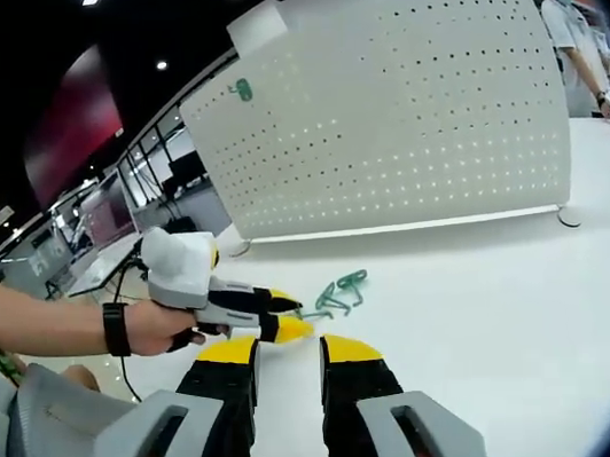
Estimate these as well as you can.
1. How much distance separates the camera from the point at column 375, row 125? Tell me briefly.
Somewhere near 32.6 centimetres.
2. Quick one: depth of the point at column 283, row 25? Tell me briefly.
Roughly 194.9 centimetres.
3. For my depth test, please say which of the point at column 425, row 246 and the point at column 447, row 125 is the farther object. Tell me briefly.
The point at column 425, row 246, it's more distant.
